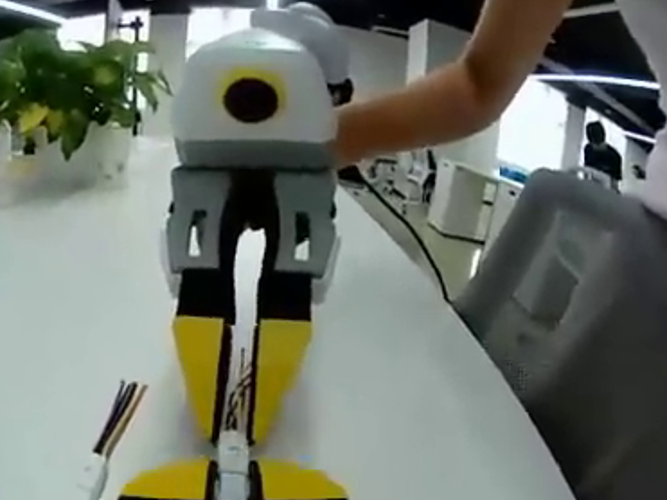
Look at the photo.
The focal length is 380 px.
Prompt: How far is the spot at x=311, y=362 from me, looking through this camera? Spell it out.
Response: twenty-five centimetres

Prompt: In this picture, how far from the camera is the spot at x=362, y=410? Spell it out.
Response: twenty-one centimetres

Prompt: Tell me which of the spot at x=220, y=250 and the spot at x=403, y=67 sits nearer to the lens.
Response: the spot at x=220, y=250

